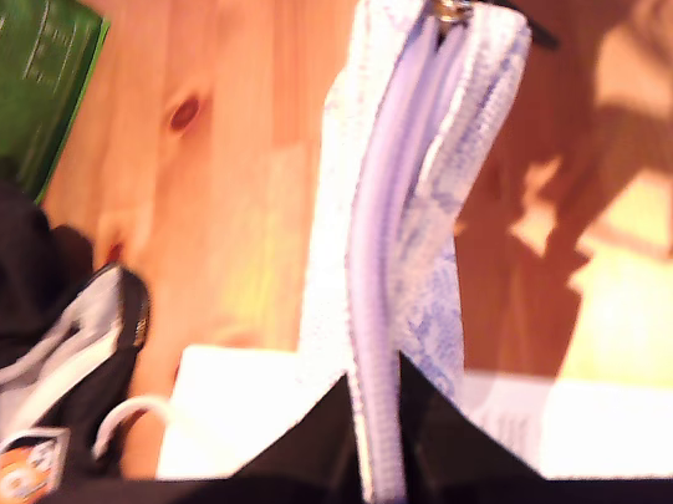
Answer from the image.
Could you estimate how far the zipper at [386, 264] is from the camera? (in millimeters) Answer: 92
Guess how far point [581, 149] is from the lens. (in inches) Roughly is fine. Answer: 11
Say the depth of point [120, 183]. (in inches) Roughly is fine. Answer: 16
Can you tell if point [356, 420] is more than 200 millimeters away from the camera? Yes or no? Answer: no
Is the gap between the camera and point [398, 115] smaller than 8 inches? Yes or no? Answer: yes
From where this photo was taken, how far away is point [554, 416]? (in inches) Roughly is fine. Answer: 10
